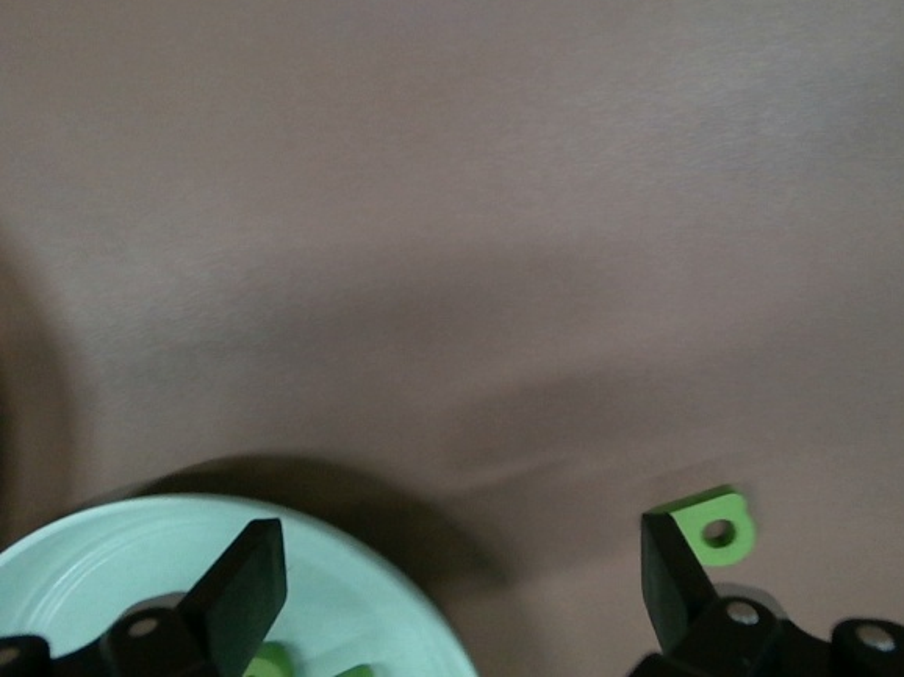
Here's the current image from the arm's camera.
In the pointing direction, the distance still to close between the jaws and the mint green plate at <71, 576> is 4.3 cm.
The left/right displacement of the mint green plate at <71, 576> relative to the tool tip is 14.0 cm to the left.
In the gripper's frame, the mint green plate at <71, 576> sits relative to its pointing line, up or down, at 4.0 cm down.
